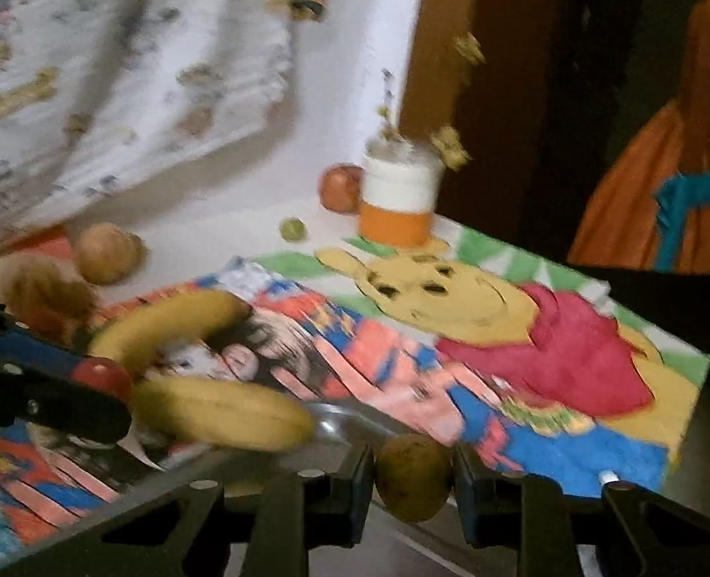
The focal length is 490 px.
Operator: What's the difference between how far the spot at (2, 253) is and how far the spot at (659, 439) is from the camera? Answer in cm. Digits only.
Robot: 11
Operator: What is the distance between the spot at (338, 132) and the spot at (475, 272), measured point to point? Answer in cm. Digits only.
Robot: 29
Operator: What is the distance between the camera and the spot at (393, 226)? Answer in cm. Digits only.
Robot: 51
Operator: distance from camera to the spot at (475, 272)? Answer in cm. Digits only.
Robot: 48
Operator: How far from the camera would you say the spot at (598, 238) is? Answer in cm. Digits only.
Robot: 81
